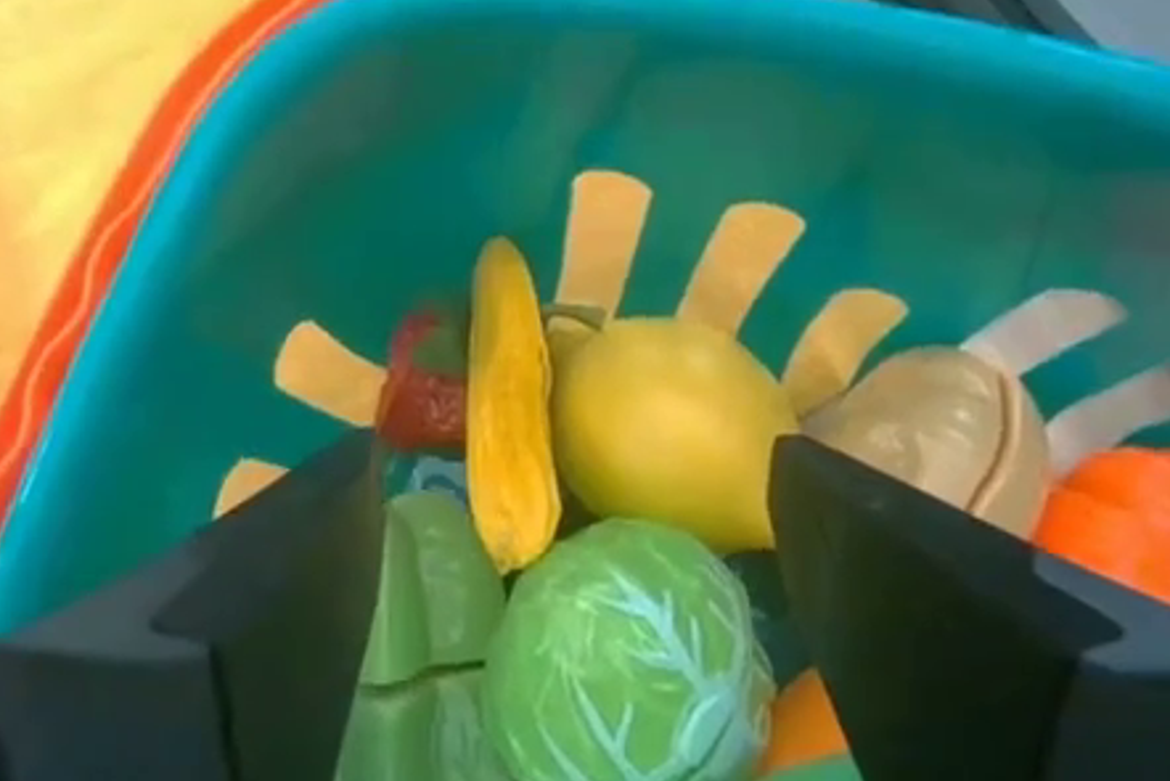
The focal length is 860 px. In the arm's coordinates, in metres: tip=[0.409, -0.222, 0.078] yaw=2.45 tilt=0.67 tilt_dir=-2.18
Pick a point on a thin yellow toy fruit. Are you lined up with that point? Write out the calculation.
Thin yellow toy fruit: pixel (512, 467)
Spot straight below the gripper: (571, 520)
Gap right in the image ≈ -0.010 m
Gap up in the image ≈ 0.009 m
Image right, in the arm's axes = (cos(yaw), sin(yaw)) = (cos(2.45), sin(2.45)) = (-0.770, 0.638)
Image up, in the arm's axes = (-sin(yaw), cos(yaw)) = (-0.638, -0.770)
Move = gap right · image right + gap up · image up = -0.010 · (-0.770, 0.638) + 0.009 · (-0.638, -0.770) = (0.002, -0.013) m
New position = tip + move = (0.409, -0.222) + (0.002, -0.013) = (0.411, -0.235) m
Distance to move = √(0.002² + (-0.013)²) = 0.013 m
Lined up (within 0.02 m)? 0.013 < 0.02, so yes
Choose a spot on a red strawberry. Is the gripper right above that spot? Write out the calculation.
Red strawberry: pixel (424, 393)
Spot straight below the gripper: (571, 520)
Gap right in the image ≈ -0.029 m
Gap up in the image ≈ 0.028 m
Image right, in the arm's axes = (cos(yaw), sin(yaw)) = (cos(2.45), sin(2.45)) = (-0.770, 0.638)
Image up, in the arm's axes = (-sin(yaw), cos(yaw)) = (-0.638, -0.770)
Move = gap right · image right + gap up · image up = -0.029 · (-0.770, 0.638) + 0.028 · (-0.638, -0.770) = (0.004, -0.040) m
New position = tip + move = (0.409, -0.222) + (0.004, -0.040) = (0.413, -0.262) m
Distance to move = √(0.004² + (-0.040)²) = 0.040 m
Lined up (within 0.02 m)? 0.040 ≥ 0.02, so no
